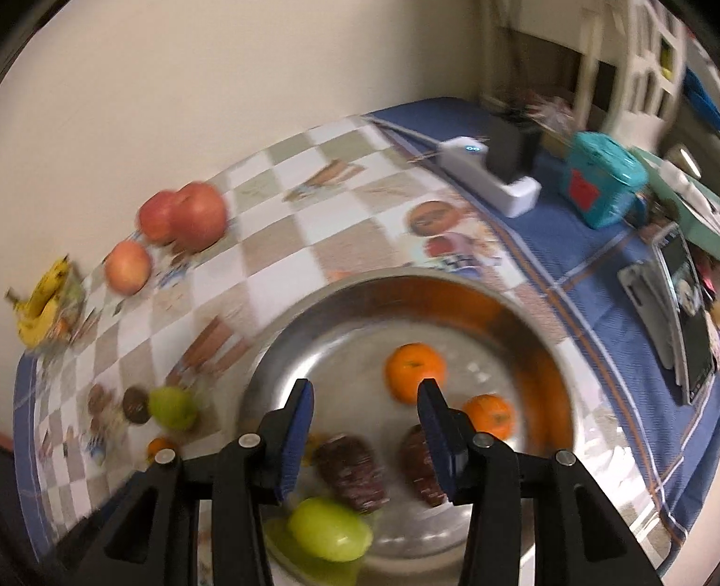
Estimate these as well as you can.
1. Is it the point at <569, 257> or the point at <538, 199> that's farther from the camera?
The point at <538, 199>.
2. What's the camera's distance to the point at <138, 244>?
About 29.2 centimeters.
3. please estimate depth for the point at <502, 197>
About 25.2 centimeters.
